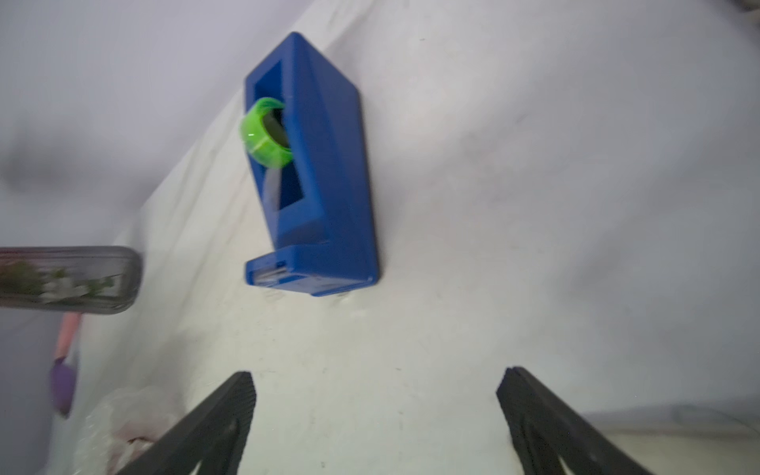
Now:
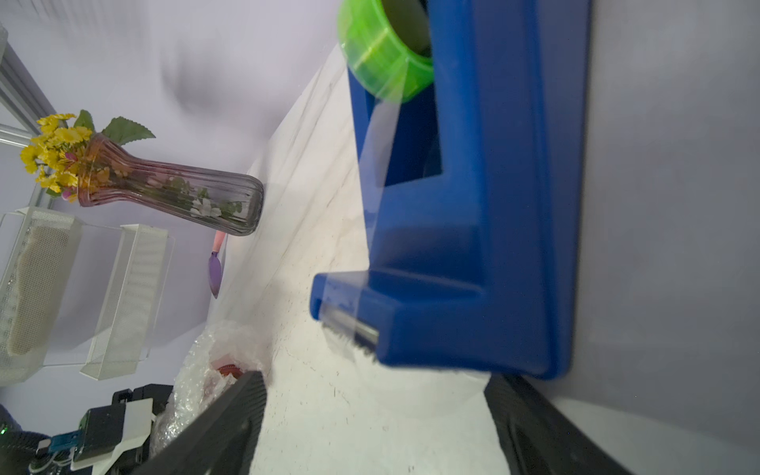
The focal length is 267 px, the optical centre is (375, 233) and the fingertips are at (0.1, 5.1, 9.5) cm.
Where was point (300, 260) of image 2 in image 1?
[206, 297]
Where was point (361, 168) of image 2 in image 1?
[263, 203]
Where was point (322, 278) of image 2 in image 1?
[250, 260]
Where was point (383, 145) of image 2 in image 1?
[275, 189]
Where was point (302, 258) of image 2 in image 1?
[208, 295]
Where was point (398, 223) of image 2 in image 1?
[288, 226]
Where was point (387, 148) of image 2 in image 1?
[277, 191]
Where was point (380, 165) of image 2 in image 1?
[274, 200]
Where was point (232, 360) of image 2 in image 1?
[134, 427]
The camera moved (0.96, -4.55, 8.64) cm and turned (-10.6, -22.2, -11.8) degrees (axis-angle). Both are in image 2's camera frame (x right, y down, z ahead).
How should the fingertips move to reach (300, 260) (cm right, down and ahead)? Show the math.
Match in image 1: (206, 297)
Lens distortion: small
Corrected for the turn = (206, 297) rotated by (10.6, 22.2, 11.8) degrees = (325, 220)
Parallax in y = 220 - 260 = -40 px
Pixels from centre = 220 - 233 = -13 px
Depth = (focal length * move down - pixels from centre * move ahead) / parallax = (267 * (-4.55) - (-13) * 8.64) / (-40) = (-1214.85 - (-112.32)) / (-40) = -1102.53 / (-40) = 27.6 cm
Right of the camera ~ -7.7 cm
Down from the camera ~ 2.6 cm
From the fingertips = (right, down, depth) - fingertips = (-7.7, 2.6, 27.6) - (0.1, 5.1, 9.5) = (-7.8, -2.5, 18.1) cm
Is that point where the fingertips would close? no
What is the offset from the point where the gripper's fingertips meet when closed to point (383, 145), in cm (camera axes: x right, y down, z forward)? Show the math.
Match in image 1: (275, 189)
Lens distortion: small, but non-square pixels can throw off triangulation
Depth by eye ~ 8.0 cm
Right of the camera = (x - centre x) * depth / focal length = (383 - 375) * 8.0 / 267 = 0.2 cm
Down from the camera = (y - centre y) * depth / focal length = (145 - 233) * 8.0 / 267 = -2.6 cm
From the fingertips = (right, down, depth) - fingertips = (0.2, -2.6, 8.0) - (0.1, 5.1, 9.5) = (0.1, -7.7, -1.5) cm
Is that point where the fingertips would close? no
